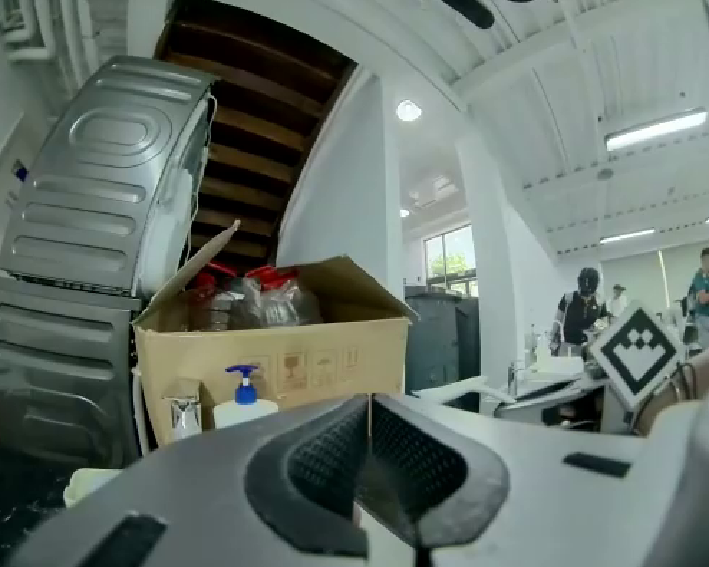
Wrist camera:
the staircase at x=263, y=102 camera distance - 1183 millimeters
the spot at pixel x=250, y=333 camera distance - 320 millimeters
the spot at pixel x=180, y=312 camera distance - 574 millimeters
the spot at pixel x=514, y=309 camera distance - 1104 millimeters
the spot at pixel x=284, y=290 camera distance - 615 millimeters
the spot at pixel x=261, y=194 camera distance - 1724 millimeters
